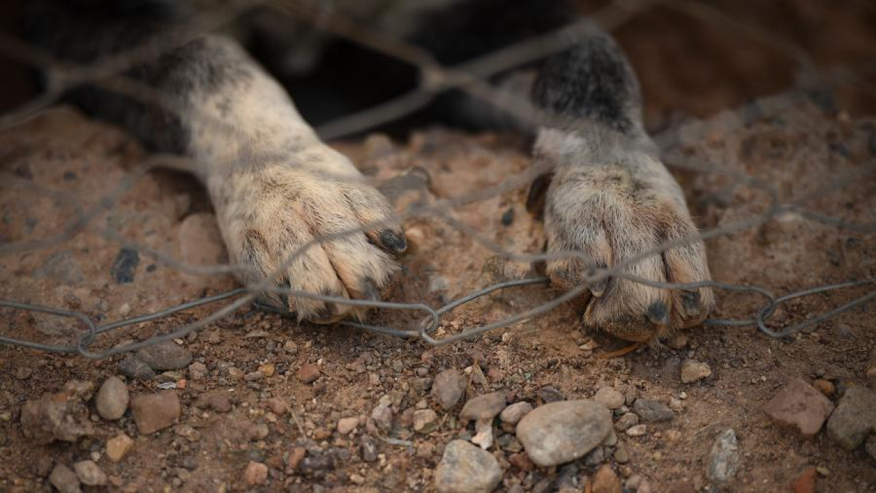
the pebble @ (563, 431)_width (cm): 1.9
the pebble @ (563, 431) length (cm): 3.0
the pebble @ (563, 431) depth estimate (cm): 39.6
